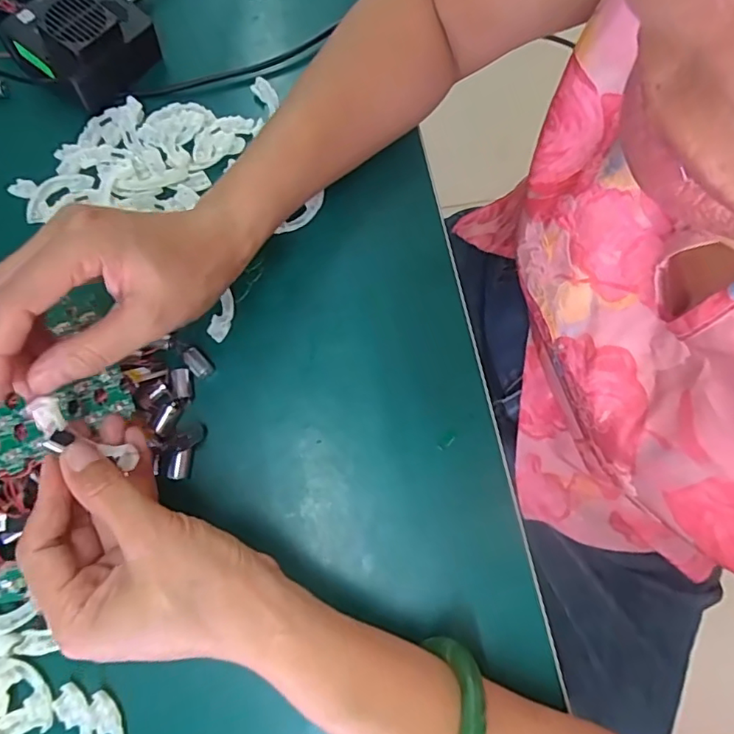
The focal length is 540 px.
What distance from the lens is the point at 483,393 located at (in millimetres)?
346

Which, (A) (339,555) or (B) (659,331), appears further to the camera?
(A) (339,555)

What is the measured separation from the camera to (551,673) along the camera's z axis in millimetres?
305

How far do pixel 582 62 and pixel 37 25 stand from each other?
1.165 ft

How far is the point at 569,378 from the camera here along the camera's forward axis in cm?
29.5

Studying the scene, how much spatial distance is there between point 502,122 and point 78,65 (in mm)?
1131

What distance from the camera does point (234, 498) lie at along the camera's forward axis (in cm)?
33.4

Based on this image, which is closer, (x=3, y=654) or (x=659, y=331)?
(x=659, y=331)

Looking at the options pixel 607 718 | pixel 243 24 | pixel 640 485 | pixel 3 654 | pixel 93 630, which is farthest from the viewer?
pixel 607 718

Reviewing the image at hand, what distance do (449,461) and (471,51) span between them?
0.877 ft

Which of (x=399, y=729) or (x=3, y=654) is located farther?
(x=3, y=654)

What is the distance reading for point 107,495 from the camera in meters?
0.251

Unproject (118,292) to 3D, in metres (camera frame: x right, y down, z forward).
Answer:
(-0.123, -0.037, 0.266)

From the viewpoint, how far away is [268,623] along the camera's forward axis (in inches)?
9.88

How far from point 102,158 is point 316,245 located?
0.169 metres

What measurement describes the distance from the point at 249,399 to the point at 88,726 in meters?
0.194

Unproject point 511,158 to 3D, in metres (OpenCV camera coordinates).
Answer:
(0.365, -0.530, 1.343)

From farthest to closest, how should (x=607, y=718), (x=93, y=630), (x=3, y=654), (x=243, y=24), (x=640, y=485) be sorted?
(x=607, y=718), (x=243, y=24), (x=3, y=654), (x=640, y=485), (x=93, y=630)

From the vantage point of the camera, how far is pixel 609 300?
0.261 metres

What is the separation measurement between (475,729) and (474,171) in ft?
4.202

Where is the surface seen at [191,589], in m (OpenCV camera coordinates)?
(-0.076, 0.095, 0.240)

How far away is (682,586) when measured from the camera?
461 mm

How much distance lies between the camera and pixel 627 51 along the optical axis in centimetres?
20.8
